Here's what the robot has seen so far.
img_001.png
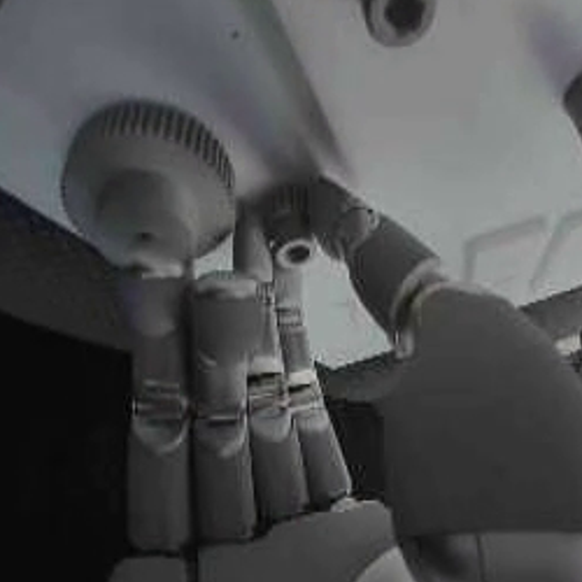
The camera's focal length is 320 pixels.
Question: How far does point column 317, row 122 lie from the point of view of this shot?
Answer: ~9.6 centimetres

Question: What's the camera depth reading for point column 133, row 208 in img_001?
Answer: ~9.0 centimetres

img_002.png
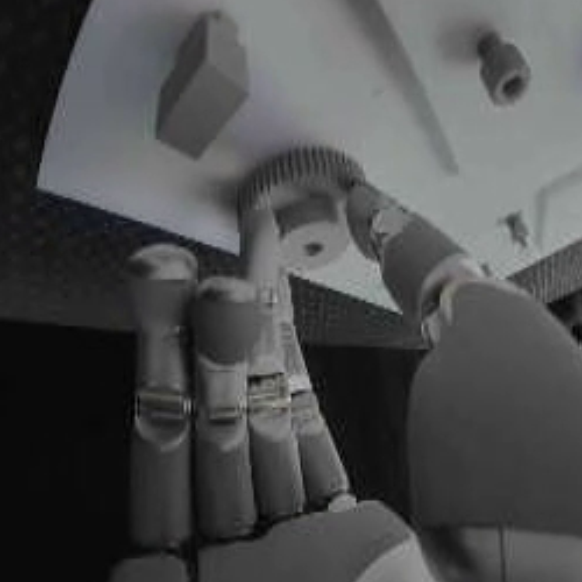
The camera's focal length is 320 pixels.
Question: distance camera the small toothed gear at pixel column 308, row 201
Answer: ~12.2 centimetres

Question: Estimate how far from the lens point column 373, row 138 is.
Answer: ~11.7 centimetres

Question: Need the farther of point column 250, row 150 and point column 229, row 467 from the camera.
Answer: point column 250, row 150

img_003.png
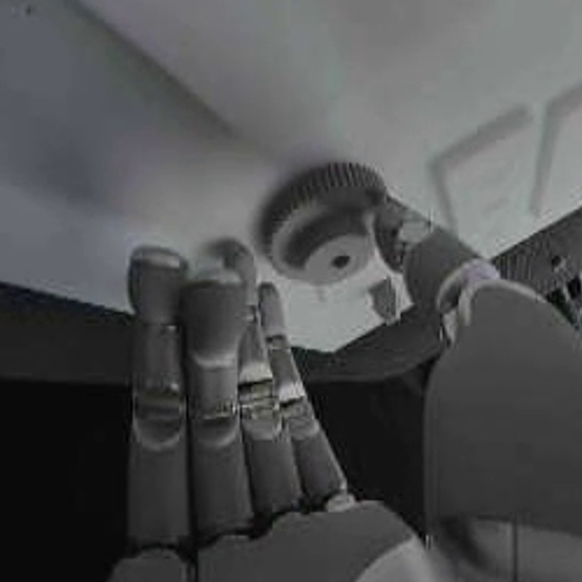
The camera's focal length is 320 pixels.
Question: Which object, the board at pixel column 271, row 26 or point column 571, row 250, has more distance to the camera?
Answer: point column 571, row 250

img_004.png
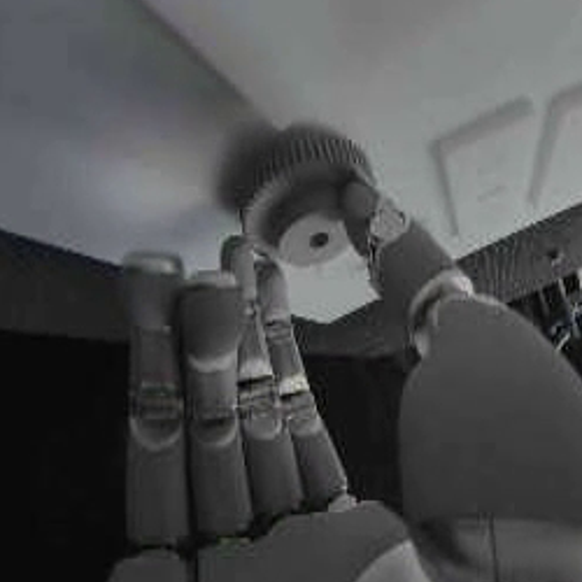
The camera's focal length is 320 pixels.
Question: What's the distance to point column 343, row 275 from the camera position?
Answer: ~25.1 centimetres

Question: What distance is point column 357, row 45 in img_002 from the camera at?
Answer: ~8.3 centimetres

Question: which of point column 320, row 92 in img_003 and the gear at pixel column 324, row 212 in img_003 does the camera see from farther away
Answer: the gear at pixel column 324, row 212 in img_003

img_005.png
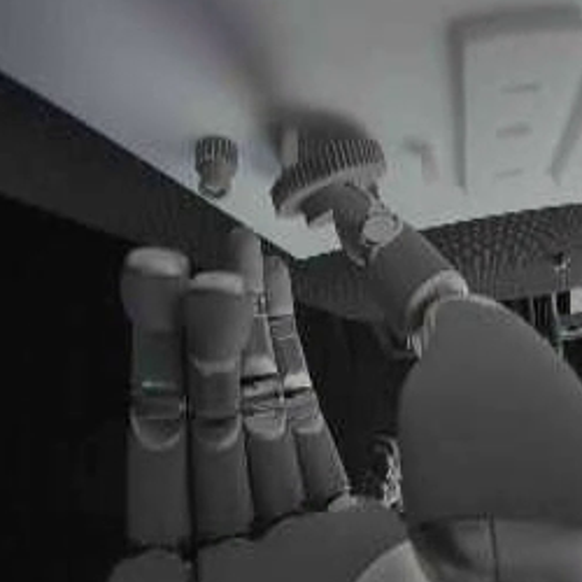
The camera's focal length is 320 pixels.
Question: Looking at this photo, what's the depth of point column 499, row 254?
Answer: ~30.8 centimetres

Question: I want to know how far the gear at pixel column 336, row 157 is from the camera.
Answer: ~13.6 centimetres

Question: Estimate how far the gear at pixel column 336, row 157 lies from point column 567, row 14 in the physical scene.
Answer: ~10.6 centimetres

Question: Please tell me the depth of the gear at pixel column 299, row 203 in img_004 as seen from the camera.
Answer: ~12.5 centimetres

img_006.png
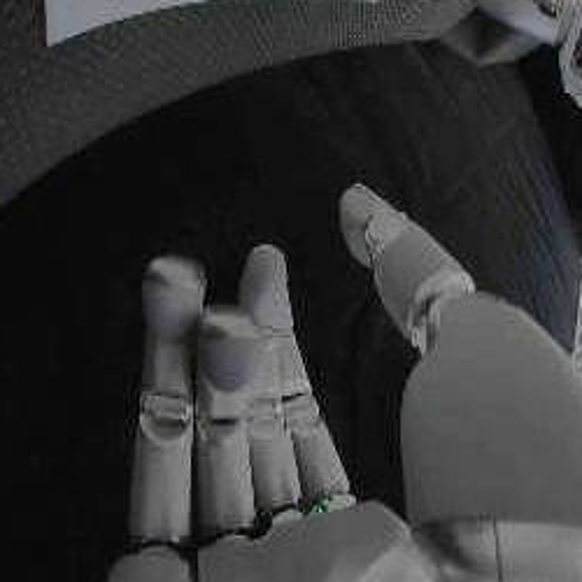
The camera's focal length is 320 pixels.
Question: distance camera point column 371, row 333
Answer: ~75.5 centimetres

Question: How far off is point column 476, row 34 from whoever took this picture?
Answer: ~105.2 centimetres

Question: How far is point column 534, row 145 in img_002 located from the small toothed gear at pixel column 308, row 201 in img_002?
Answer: ~10.7 centimetres

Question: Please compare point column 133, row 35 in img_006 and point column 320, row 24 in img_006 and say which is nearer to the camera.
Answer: point column 133, row 35 in img_006

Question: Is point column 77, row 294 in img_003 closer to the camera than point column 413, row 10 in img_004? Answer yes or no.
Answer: no

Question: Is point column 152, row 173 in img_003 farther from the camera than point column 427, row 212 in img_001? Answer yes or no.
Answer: no

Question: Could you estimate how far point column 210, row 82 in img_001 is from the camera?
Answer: ~8.2 centimetres

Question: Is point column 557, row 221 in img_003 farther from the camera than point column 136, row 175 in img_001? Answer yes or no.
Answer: yes

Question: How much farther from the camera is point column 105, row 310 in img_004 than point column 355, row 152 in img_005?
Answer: 6.7 centimetres

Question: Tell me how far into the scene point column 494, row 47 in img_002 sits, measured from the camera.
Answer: ~6.5 centimetres

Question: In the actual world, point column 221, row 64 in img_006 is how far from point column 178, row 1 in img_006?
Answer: ~11.9 centimetres

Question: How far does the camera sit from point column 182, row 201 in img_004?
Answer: ~13.7 centimetres

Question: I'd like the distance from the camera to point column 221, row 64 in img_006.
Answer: ~31.5 centimetres

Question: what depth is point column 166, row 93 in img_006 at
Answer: ~29.5 centimetres

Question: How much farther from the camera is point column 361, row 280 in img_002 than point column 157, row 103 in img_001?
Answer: 15.1 centimetres

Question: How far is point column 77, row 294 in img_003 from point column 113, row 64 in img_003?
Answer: ~10.1 centimetres

